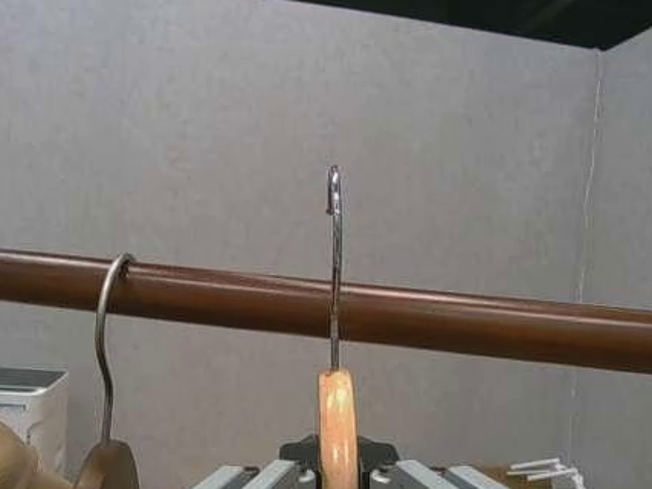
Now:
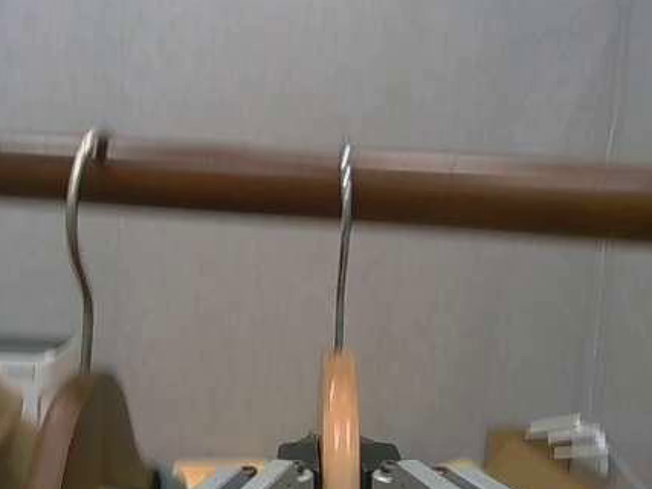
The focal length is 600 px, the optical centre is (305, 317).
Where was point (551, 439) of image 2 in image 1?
[532, 479]
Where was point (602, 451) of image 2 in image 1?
out of view
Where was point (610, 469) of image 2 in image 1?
out of view
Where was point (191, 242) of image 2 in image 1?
hidden
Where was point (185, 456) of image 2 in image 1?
out of view
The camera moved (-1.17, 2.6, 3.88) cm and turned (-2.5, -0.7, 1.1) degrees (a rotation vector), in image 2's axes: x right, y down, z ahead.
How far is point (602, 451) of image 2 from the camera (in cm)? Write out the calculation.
Match in image 1: out of view, so can't triangulate
Estimated depth: about 128.7 cm
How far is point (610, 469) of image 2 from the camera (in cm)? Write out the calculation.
Match in image 1: out of view, so can't triangulate
Estimated depth: about 130.0 cm
